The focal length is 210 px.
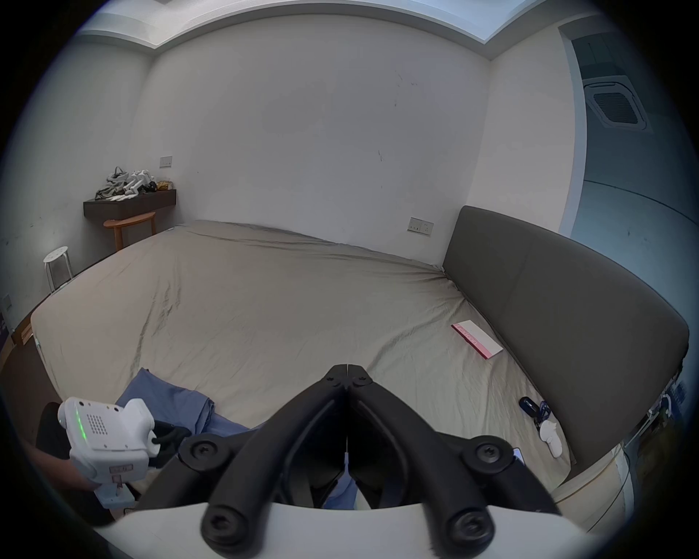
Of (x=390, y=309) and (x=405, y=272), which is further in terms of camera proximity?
(x=405, y=272)

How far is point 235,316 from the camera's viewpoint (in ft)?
1.865

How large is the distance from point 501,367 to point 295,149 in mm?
1613

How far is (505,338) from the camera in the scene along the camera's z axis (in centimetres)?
70.1

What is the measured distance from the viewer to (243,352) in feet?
1.504

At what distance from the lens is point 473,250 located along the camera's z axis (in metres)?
1.069

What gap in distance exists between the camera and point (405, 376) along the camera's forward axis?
0.503 metres

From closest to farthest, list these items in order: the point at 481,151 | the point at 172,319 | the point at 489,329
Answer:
the point at 172,319
the point at 489,329
the point at 481,151

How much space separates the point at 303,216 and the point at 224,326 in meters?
1.035

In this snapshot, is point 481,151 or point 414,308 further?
point 481,151

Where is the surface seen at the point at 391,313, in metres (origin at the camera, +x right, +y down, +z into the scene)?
(0.163, 0.128, 0.779)

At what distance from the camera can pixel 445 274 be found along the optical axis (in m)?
1.357

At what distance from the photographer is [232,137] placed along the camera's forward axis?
1.108 m

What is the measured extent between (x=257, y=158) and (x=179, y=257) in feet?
2.843

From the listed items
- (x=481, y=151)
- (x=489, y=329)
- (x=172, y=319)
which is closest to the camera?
(x=172, y=319)

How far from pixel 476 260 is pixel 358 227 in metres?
0.798

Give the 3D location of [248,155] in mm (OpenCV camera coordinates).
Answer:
(-716, -878, 1181)

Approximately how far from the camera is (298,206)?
1.342 metres

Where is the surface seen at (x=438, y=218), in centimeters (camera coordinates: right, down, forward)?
(63.5, -43.6, 135.1)

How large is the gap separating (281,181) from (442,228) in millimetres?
1190

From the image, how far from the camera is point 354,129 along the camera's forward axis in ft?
3.651
